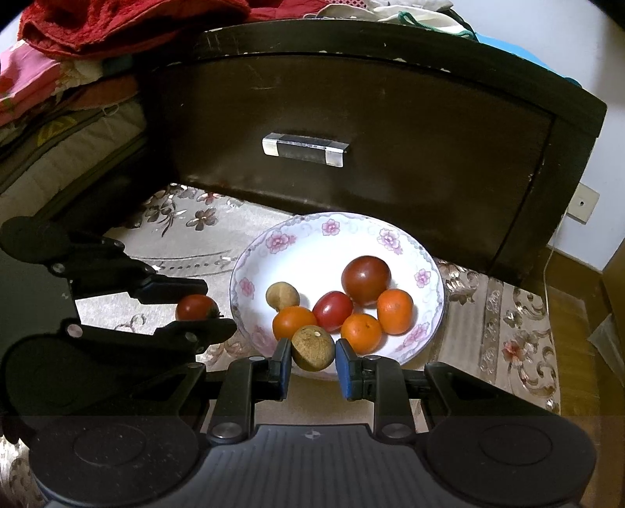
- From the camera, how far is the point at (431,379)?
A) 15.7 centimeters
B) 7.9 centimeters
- B) 7.9 centimeters
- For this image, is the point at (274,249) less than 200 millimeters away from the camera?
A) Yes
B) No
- B) No
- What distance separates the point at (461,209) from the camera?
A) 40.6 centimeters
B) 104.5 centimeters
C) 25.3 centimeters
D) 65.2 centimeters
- C) 25.3 centimeters
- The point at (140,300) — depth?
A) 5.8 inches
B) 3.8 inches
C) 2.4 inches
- A) 5.8 inches
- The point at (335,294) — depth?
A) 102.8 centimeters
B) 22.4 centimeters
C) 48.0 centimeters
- B) 22.4 centimeters
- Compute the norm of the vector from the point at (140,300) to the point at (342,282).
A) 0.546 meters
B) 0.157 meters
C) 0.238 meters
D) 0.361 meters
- B) 0.157 meters
